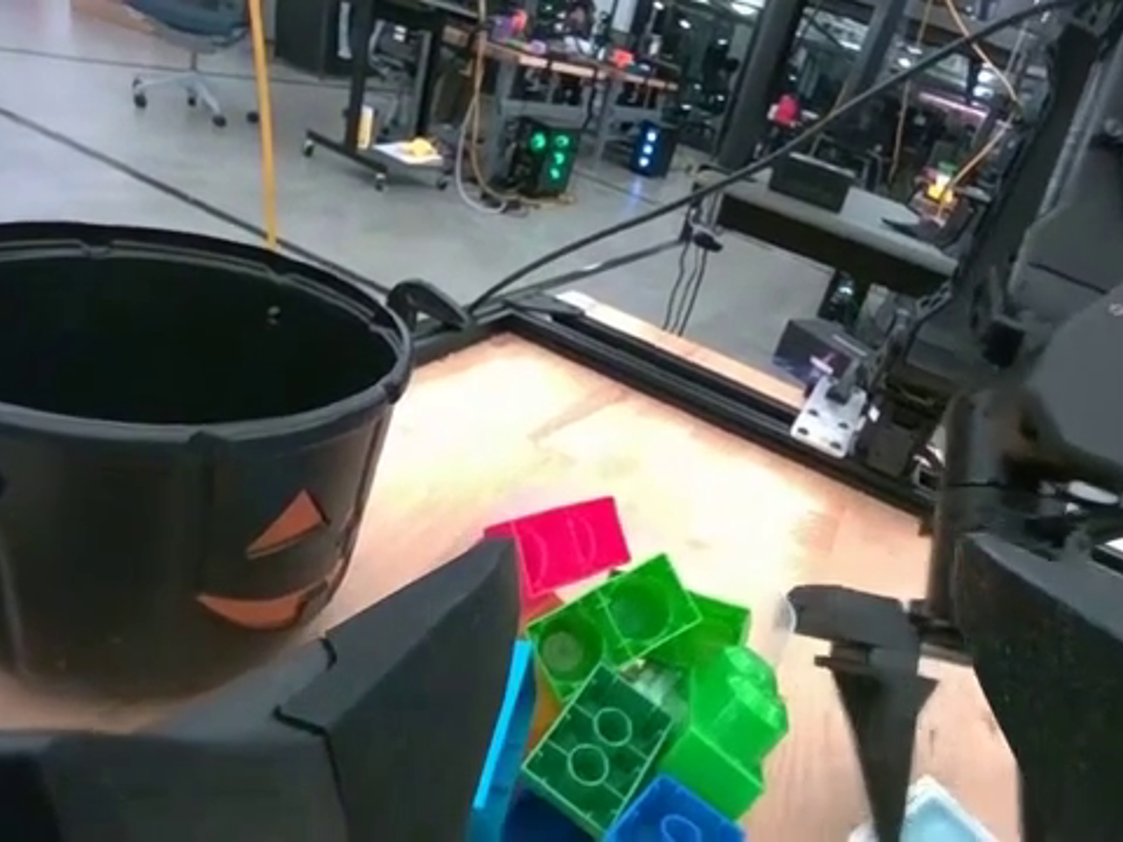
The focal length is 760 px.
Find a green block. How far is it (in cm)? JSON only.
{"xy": [590, 761], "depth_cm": 23.4}
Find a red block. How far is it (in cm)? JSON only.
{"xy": [569, 539], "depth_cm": 31.6}
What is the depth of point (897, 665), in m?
0.328
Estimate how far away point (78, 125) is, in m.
3.423
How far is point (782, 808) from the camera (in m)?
0.333
